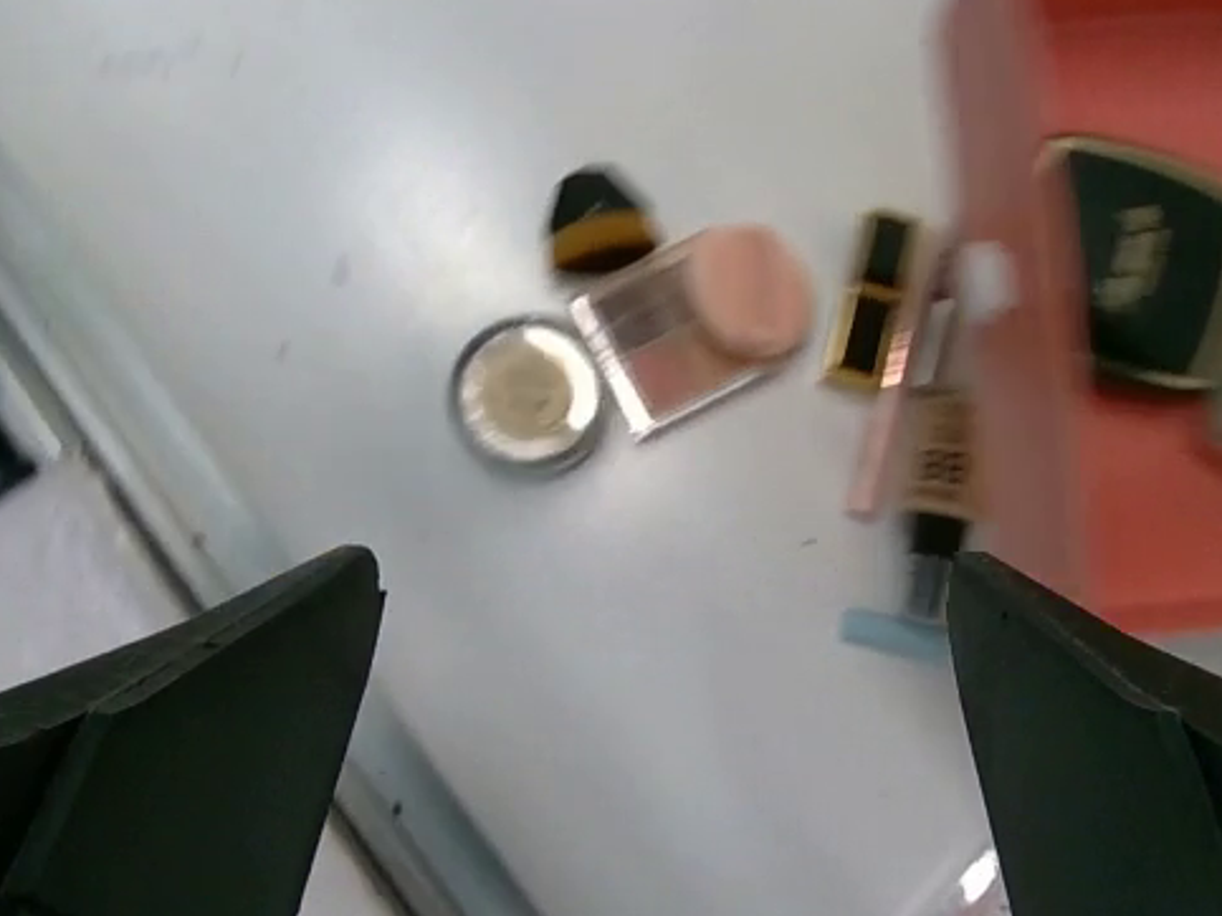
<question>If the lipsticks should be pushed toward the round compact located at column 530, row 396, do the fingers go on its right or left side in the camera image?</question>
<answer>Right</answer>
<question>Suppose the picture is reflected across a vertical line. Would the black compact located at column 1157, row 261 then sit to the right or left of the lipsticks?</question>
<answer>Left</answer>
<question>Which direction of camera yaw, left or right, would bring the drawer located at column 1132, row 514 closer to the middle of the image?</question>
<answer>Right</answer>
